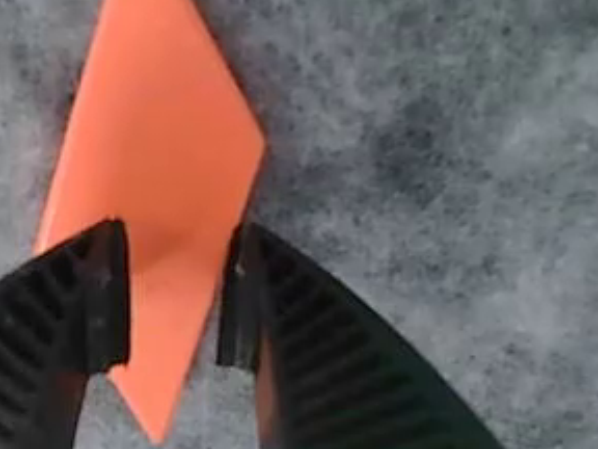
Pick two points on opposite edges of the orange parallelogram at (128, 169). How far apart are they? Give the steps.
True size: about 2.6 cm
Opposite edges: (60, 150), (246, 203)
Size in pixels = sqrt((246 - 60)^2 + (203 - 150)^2) = 193 px
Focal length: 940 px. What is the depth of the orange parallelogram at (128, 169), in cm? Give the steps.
Distance = focal length * true size / size in pixels = 940 * 2.6 / 193 = 12.7 cm
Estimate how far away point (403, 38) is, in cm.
12.8
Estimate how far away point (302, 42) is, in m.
0.13
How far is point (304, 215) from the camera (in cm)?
13.7
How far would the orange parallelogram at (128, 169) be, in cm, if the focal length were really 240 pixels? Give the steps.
Distance = focal length * true size / size in pixels = 240 * 2.6 / 193 = 3.2 cm
